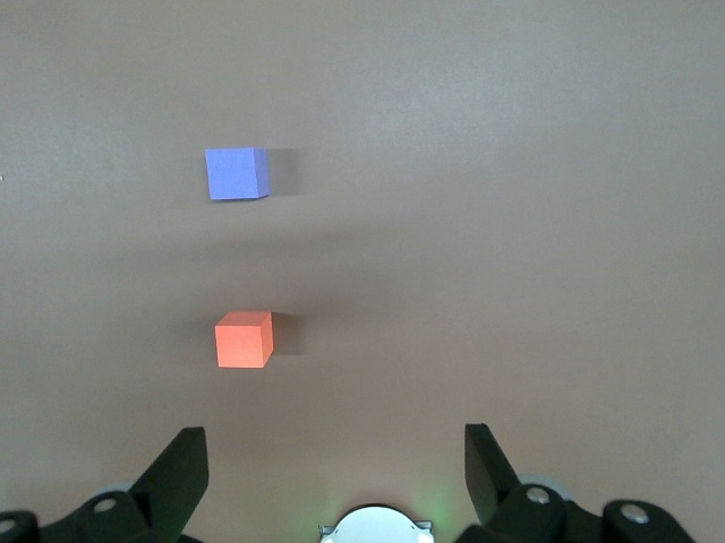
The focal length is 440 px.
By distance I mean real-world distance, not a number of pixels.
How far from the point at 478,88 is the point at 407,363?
390mm

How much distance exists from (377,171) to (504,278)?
9.09 inches

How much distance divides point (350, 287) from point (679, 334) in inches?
18.75

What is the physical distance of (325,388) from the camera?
66.8cm

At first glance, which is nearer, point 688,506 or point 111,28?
point 111,28

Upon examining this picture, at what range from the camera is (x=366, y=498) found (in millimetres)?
719

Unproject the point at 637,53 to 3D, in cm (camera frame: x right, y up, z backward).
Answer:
(33.3, 27.0, -53.2)

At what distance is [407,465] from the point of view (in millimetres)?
699

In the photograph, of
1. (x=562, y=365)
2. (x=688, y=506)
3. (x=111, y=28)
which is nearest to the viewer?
(x=111, y=28)

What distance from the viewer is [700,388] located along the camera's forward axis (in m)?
0.64

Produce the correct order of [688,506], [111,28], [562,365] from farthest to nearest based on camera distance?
[688,506] > [562,365] > [111,28]

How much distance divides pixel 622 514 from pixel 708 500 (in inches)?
32.84

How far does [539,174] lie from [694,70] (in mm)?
216

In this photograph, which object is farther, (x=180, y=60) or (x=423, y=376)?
(x=423, y=376)

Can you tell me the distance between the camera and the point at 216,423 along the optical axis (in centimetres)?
69.3

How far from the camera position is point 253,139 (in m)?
0.58

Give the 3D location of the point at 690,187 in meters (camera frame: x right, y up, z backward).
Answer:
(0.427, 0.113, -0.570)

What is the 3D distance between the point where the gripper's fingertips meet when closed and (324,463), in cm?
59.7

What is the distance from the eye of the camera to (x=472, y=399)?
664 mm

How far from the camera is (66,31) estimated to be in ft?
1.81

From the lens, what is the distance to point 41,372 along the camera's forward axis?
2.233ft

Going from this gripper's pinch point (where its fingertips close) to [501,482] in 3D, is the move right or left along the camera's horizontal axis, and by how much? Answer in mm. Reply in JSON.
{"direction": "right", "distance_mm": 46}

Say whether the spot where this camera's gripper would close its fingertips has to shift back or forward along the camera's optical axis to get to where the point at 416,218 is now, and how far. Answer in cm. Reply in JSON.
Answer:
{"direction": "forward", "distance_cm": 43.2}

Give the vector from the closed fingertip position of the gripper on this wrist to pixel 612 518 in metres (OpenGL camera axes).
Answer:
(0.065, 0.006, 0.069)

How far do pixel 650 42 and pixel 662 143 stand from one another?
12.2 cm

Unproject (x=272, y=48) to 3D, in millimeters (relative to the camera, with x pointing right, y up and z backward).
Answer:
(-117, 283, -547)

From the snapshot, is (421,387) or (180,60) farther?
(421,387)
